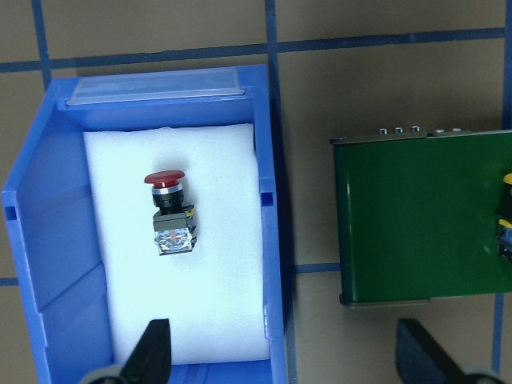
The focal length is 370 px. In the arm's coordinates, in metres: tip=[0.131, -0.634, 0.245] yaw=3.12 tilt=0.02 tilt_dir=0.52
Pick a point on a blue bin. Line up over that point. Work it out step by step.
Blue bin: at (272, 239)
Where the gripper would land: (278, 253)
Error right in the picture ≈ -0.004 m
Error up in the picture ≈ 0.011 m
Picture right, in the arm's axes = (cos(yaw), sin(yaw)) = (cos(3.12), sin(3.12)) = (-1.000, 0.022)
Picture up, in the arm's axes = (-sin(yaw), cos(yaw)) = (-0.022, -1.000)
Move = error right × picture right + error up × picture up = -0.004 × (-1.000, 0.022) + 0.011 × (-0.022, -1.000) = (0.004, -0.011) m
New position = tip + move = (0.131, -0.634) + (0.004, -0.011) = (0.135, -0.645) m
Length of the move = √(0.004² + (-0.011)²) = 0.012 m
Already lined up (within 0.02 m)? 0.012 < 0.02, so yes
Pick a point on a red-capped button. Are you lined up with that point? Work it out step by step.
Red-capped button: at (173, 212)
Where the gripper would land: (278, 253)
Error right in the picture ≈ -0.097 m
Error up in the picture ≈ 0.018 m
Picture right, in the arm's axes = (cos(yaw), sin(yaw)) = (cos(3.12), sin(3.12)) = (-1.000, 0.022)
Picture up, in the arm's axes = (-sin(yaw), cos(yaw)) = (-0.022, -1.000)
Move = error right × picture right + error up × picture up = -0.097 × (-1.000, 0.022) + 0.018 × (-0.022, -1.000) = (0.097, -0.020) m
New position = tip + move = (0.131, -0.634) + (0.097, -0.020) = (0.228, -0.654) m
Length of the move = √(0.097² + (-0.020)²) = 0.099 m
Lined up (within 0.02 m)? 0.099 ≥ 0.02, so no
